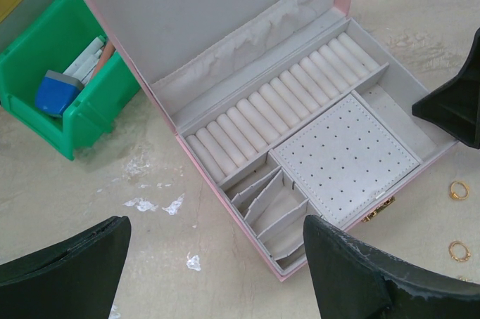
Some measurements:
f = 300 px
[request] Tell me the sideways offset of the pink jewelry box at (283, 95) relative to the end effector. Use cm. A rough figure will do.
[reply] Something like 6 centimeters to the right.
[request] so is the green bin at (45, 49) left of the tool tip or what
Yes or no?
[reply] Yes.
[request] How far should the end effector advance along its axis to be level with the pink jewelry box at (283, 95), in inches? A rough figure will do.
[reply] 7 inches ahead.
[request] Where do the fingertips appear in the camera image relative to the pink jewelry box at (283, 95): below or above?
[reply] The fingertips appear below the pink jewelry box at (283, 95) in the camera image.
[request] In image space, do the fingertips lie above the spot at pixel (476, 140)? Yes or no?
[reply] No.
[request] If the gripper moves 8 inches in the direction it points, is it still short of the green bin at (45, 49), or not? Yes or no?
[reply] Yes.
